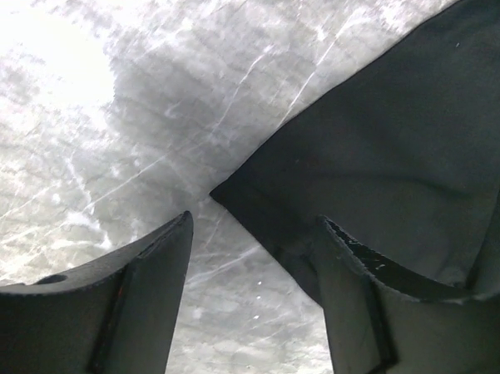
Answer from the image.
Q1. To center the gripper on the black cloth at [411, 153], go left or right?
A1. right

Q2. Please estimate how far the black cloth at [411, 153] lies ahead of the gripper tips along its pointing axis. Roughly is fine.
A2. 3cm

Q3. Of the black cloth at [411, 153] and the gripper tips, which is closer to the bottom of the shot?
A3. the gripper tips

